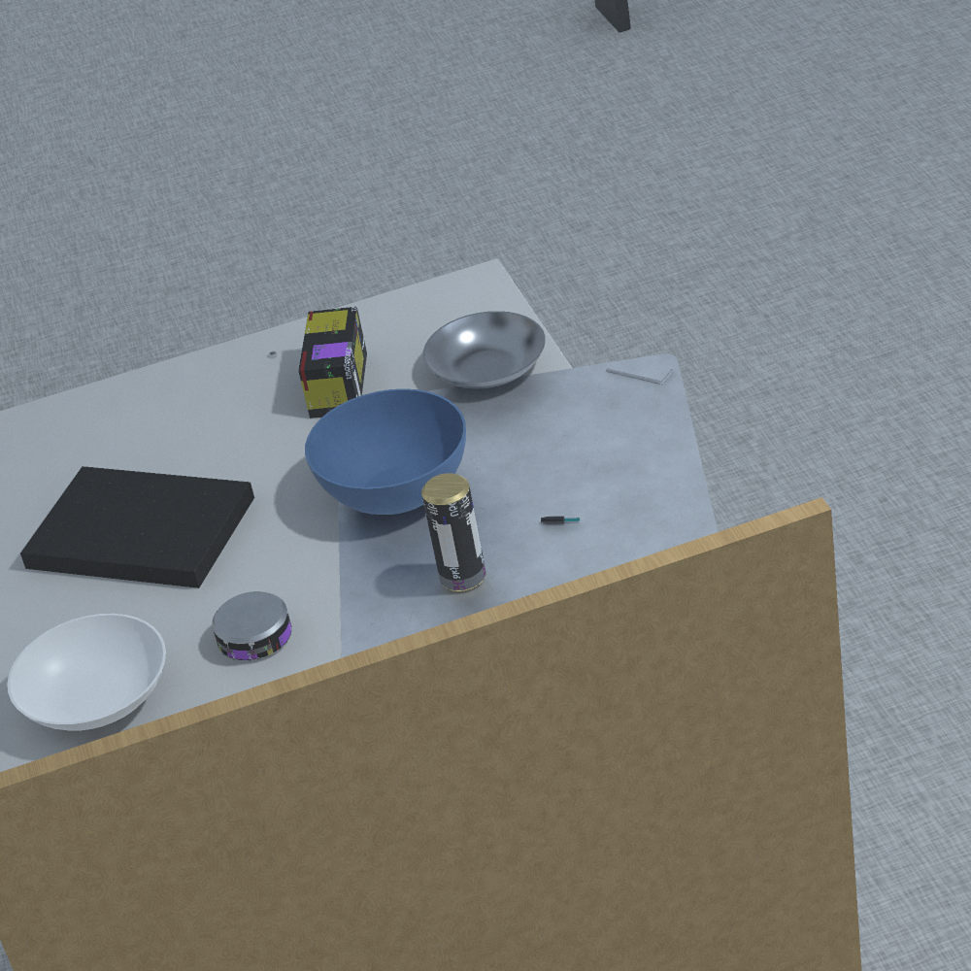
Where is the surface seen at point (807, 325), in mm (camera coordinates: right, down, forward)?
(606, -301, 4235)

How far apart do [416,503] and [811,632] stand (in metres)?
0.626

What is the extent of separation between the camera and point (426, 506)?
8.072 feet

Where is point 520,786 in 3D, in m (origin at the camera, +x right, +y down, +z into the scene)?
(0.033, 0.284, 2.120)

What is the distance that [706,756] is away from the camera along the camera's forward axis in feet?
7.148

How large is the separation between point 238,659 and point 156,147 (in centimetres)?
288.9

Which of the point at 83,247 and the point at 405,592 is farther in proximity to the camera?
the point at 83,247

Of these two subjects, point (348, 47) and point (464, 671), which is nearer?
point (464, 671)

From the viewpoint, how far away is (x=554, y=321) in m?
4.368

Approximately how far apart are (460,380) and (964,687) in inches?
41.66

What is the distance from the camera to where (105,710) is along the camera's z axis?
8.045ft

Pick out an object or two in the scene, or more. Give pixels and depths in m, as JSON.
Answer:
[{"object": "box", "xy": [139, 526], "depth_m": 2.665}, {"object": "bowl", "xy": [385, 449], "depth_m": 2.729}]

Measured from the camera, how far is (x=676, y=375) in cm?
279.0

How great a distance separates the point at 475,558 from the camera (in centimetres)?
250.3

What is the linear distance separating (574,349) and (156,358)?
84.3cm

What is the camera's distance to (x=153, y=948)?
2.084m

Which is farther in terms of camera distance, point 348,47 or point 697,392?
point 348,47

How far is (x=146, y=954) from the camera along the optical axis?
208.6 cm
